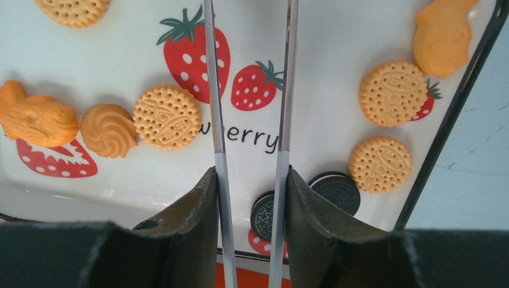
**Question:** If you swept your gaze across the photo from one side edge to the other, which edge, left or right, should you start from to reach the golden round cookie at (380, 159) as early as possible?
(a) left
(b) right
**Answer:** b

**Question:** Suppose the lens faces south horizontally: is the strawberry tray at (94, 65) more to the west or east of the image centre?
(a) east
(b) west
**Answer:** a

